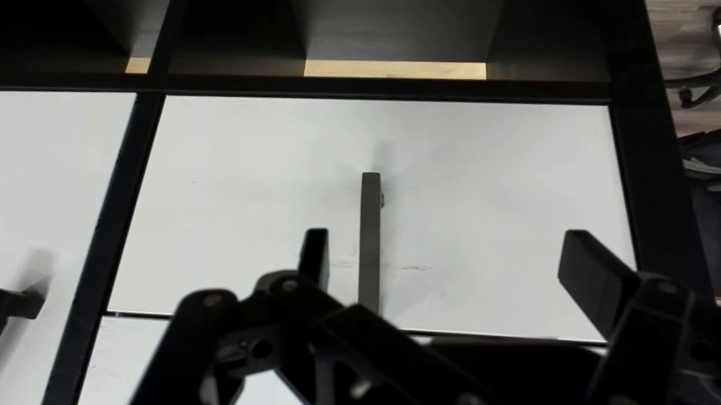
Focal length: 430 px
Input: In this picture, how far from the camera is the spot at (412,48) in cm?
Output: That's 77.7 centimetres.
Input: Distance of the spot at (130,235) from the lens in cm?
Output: 29.3 centimetres or so.
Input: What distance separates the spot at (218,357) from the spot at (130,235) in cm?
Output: About 23.8 centimetres, straight-line.
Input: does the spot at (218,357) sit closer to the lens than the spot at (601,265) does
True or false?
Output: True
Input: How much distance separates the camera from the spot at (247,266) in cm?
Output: 28.0 centimetres or so.
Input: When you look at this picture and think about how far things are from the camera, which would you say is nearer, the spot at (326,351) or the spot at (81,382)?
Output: I'd say the spot at (326,351).
